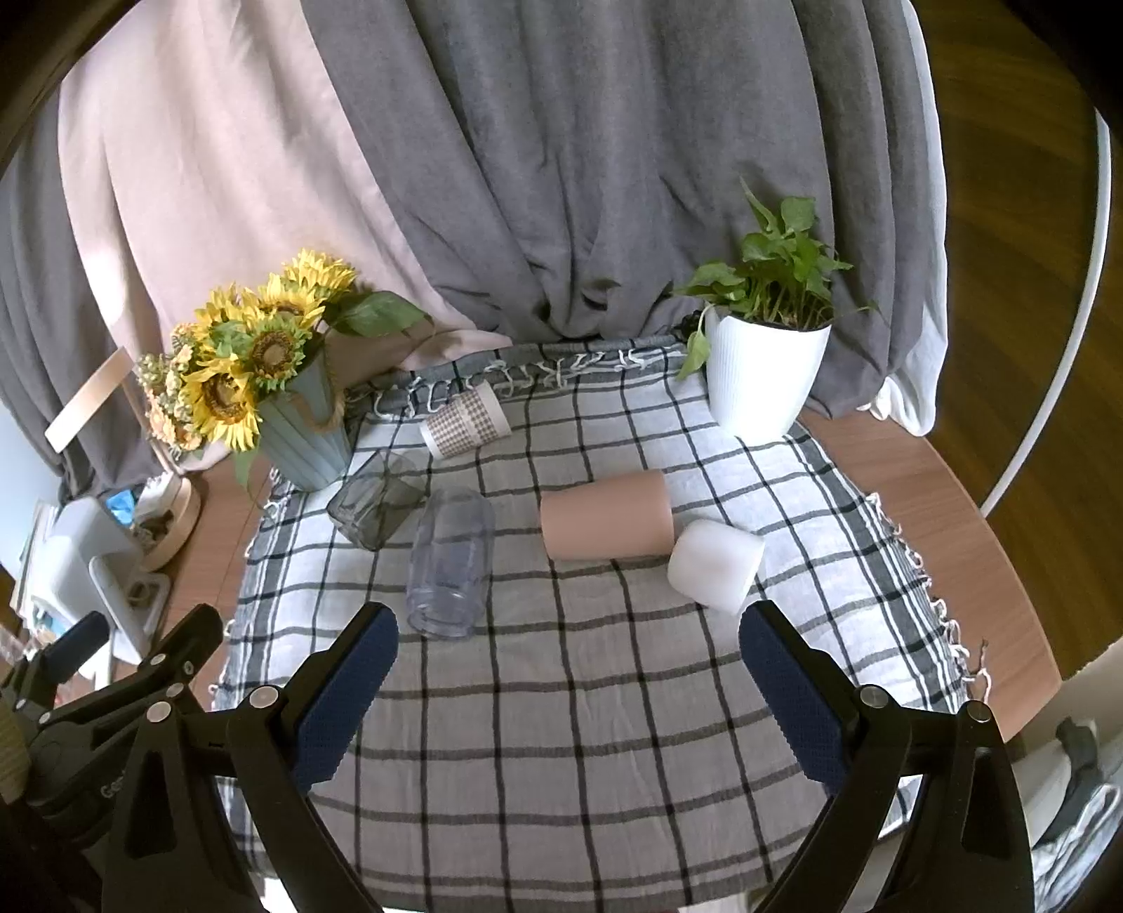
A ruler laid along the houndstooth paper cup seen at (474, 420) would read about nine centimetres.
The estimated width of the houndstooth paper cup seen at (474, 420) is six centimetres.
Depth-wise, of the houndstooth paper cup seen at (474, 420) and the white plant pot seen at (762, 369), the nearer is the white plant pot.
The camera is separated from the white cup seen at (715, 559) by thirty-one centimetres.
